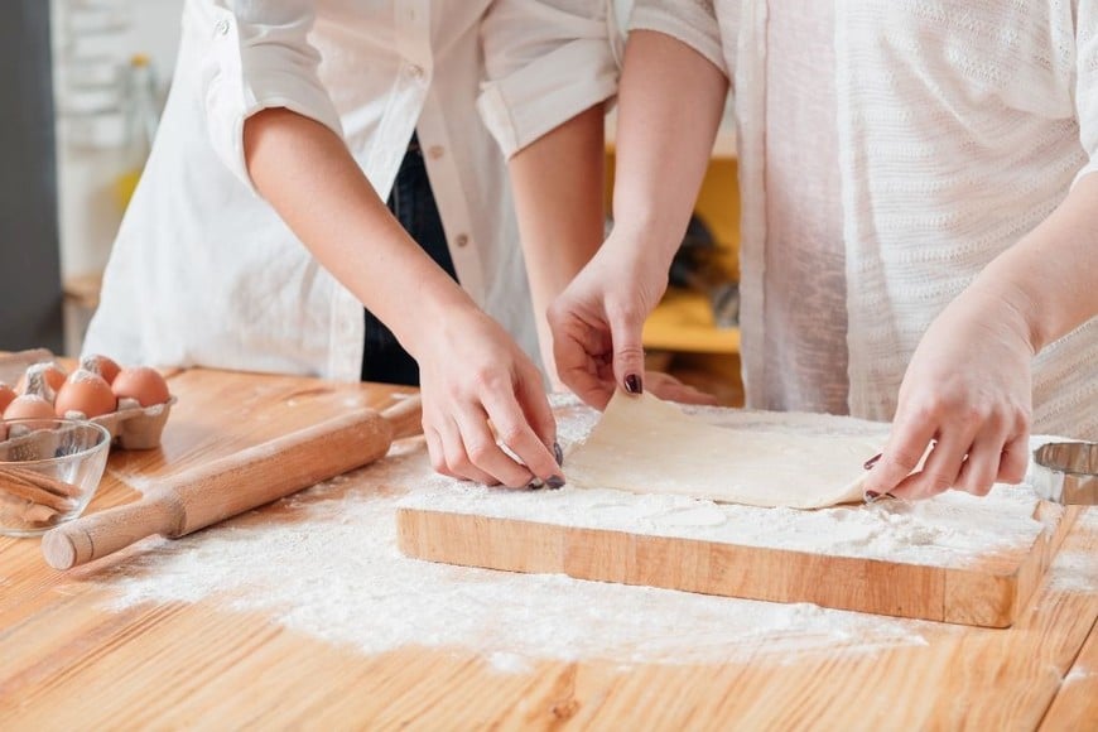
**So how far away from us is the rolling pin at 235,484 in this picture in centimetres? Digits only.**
160

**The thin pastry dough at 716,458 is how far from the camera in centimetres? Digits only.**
165

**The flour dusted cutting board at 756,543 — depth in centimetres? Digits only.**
146

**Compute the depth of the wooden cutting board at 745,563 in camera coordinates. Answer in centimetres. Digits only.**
146

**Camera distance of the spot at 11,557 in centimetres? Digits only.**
155

